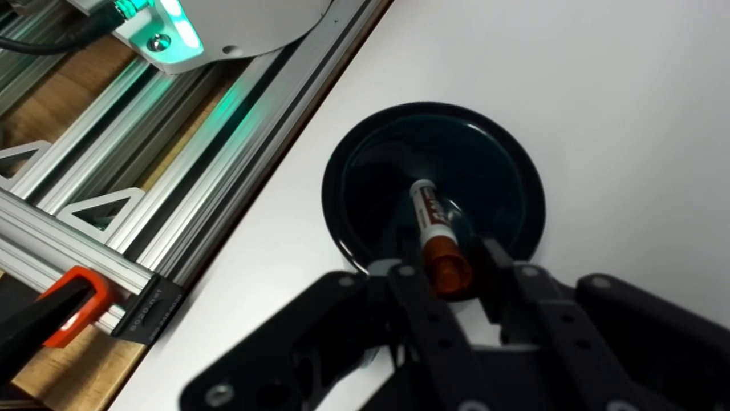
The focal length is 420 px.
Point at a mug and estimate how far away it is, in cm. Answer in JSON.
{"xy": [336, 188], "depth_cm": 19.7}
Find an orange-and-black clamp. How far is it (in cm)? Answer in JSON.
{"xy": [80, 308], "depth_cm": 21.7}
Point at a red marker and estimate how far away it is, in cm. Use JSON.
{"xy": [436, 219], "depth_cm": 20.1}
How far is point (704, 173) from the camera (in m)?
0.299
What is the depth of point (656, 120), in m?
0.319
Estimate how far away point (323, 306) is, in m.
0.108
